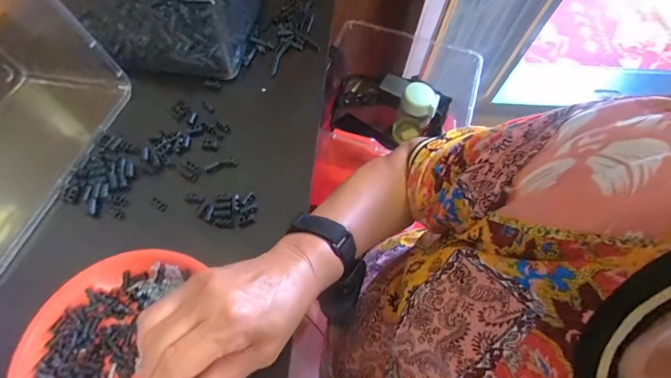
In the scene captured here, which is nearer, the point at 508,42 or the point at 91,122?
the point at 91,122

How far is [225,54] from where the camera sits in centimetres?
45.5

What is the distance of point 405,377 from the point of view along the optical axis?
274 millimetres

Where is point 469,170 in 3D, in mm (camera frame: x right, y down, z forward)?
(112, -16, 280)

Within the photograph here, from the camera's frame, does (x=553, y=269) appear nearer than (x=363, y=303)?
Yes

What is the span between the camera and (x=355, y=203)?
0.343m

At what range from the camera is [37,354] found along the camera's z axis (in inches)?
12.01

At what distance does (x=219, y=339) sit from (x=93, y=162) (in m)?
0.318

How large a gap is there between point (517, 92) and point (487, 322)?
160.6cm

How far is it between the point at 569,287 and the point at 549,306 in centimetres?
1.8

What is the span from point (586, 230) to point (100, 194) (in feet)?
1.491

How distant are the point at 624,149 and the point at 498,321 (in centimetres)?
12.9

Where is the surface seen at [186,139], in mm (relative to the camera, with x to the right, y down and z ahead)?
(-188, -63, 422)

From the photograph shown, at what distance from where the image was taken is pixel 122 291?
33.9cm

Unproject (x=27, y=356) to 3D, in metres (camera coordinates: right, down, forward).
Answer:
(-0.276, 0.150, 0.301)

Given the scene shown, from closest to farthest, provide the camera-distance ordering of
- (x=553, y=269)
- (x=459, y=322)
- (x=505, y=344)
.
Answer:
(x=553, y=269), (x=505, y=344), (x=459, y=322)

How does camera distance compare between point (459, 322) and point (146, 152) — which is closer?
point (459, 322)

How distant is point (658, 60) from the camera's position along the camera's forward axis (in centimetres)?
145.4

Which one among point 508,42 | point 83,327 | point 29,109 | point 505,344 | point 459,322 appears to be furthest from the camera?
point 508,42

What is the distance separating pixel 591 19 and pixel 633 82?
1.263ft

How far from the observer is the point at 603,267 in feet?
0.579

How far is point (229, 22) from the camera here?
468 millimetres

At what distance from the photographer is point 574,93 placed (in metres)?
1.490
